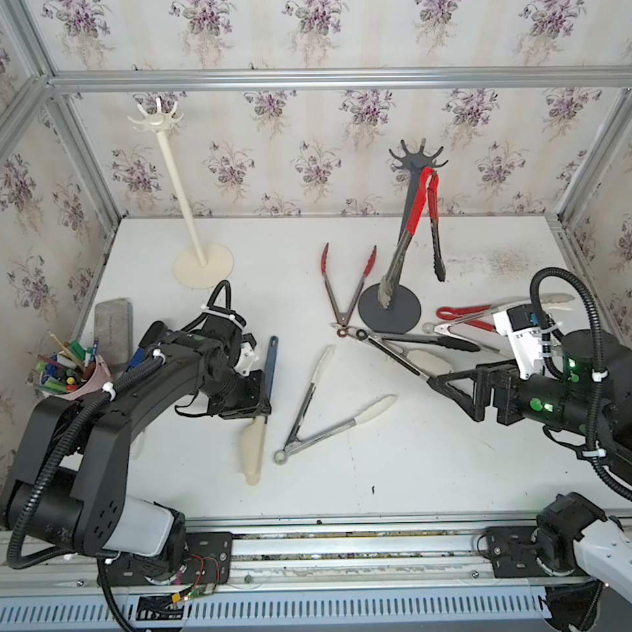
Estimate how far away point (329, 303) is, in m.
1.063
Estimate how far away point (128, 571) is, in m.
0.731
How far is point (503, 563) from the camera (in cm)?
74.0
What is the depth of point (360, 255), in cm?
115.3
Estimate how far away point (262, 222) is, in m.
1.257
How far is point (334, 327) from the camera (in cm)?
101.2
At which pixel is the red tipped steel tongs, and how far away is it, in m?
(342, 316), 1.025 m
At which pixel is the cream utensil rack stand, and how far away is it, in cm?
(199, 265), 112.1 cm
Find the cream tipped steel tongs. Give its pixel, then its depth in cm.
(293, 443), 84.8 cm
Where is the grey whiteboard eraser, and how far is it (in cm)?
(112, 319), 99.6 cm
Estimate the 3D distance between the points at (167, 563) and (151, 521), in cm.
11.1
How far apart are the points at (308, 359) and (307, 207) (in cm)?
44.7
